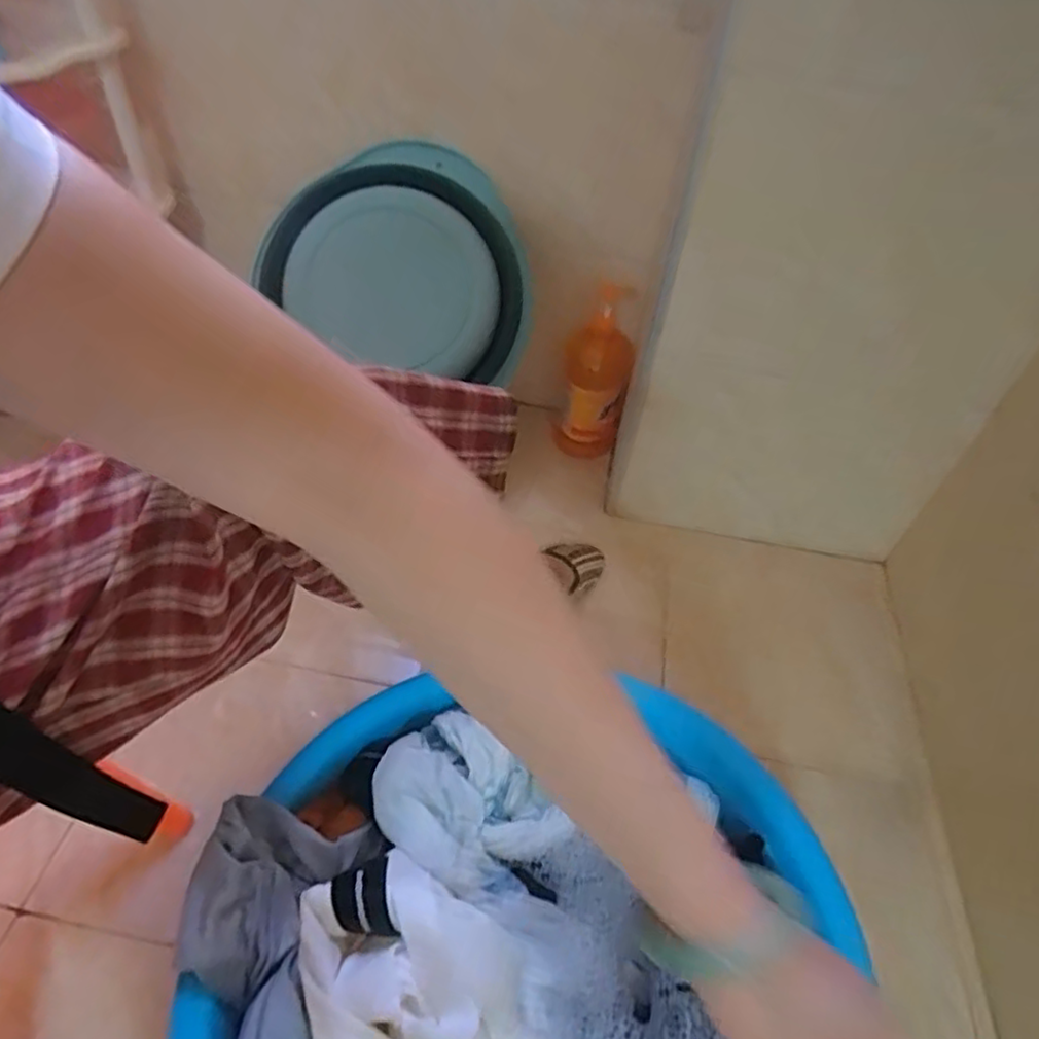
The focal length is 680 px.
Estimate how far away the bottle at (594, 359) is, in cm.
105.6
